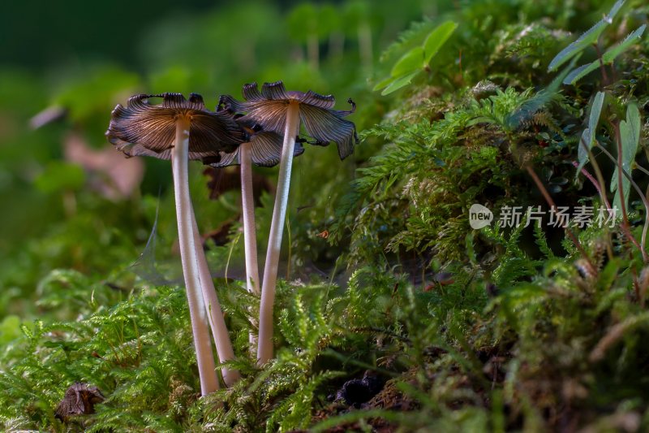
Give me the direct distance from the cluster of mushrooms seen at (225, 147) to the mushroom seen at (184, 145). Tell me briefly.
Close to 11 mm.
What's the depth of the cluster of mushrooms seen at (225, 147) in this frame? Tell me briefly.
Around 187 mm.
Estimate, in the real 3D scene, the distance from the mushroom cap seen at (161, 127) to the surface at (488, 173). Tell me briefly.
Roughly 88 mm.
